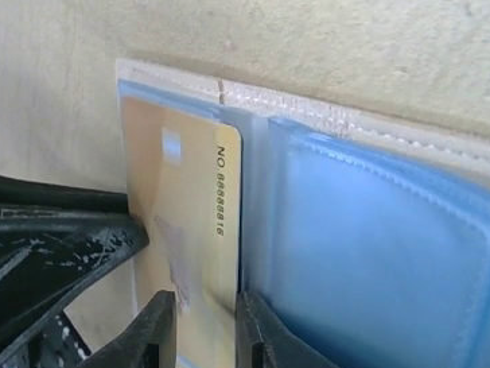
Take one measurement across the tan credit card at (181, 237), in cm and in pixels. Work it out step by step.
True size ≈ 8.5 cm
Edge pixels: (181, 112), (181, 355)
Apparent size = 355 - 112 = 243 px
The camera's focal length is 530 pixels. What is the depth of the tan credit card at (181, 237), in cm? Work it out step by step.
Depth = focal length * true size / apparent size = 530 * 8.5 / 243 = 18.5 cm
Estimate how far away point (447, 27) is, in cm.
8.8
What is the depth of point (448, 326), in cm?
10.5
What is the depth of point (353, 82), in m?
0.107
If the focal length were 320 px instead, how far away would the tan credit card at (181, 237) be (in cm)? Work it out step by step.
Depth = focal length * true size / apparent size = 320 * 8.5 / 243 = 11.2 cm
